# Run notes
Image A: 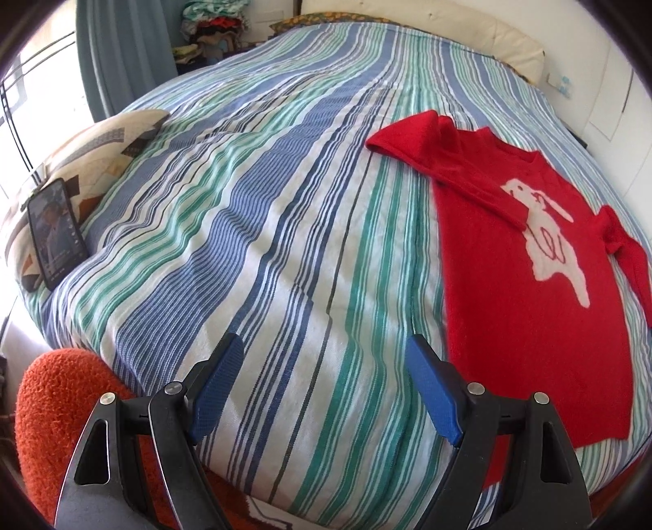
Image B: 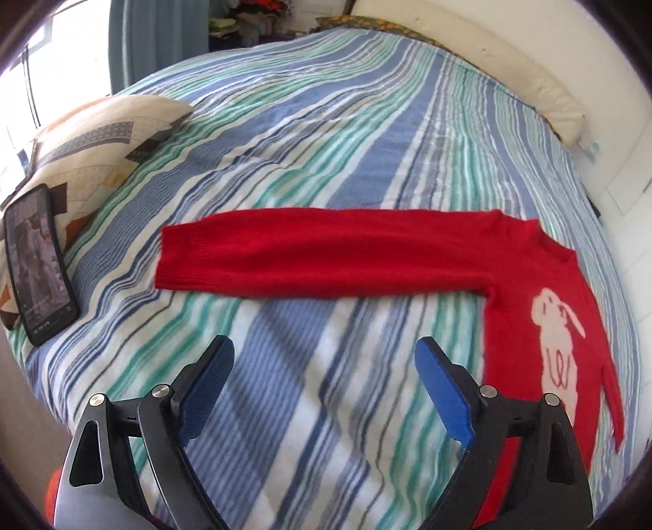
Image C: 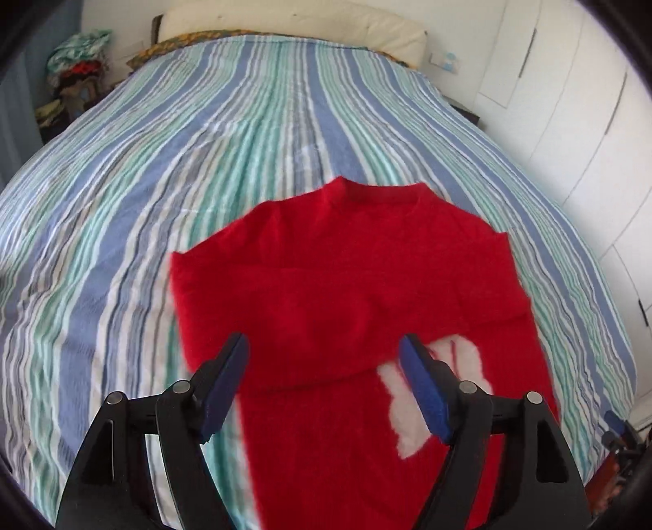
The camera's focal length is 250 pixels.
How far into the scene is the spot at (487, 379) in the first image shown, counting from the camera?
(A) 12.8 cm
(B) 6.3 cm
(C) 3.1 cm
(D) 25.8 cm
A
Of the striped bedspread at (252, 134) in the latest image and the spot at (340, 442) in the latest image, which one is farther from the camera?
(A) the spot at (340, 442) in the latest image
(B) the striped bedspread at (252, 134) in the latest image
B
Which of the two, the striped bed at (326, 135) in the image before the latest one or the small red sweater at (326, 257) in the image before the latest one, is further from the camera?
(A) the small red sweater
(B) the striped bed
B
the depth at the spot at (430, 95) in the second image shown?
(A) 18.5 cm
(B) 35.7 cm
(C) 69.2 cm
C
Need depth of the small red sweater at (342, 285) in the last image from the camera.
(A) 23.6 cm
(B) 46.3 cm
A
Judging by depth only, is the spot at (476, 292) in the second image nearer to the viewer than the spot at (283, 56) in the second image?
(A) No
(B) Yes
B
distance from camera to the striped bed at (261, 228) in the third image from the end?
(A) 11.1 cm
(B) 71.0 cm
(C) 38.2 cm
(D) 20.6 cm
D
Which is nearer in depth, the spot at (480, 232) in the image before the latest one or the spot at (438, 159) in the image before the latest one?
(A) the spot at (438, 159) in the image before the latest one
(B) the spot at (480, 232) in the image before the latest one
B
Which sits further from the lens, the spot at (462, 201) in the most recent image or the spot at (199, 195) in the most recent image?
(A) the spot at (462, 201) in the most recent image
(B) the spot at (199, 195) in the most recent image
A
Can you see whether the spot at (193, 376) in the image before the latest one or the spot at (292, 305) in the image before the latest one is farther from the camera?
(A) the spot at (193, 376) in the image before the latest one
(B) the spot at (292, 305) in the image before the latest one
B
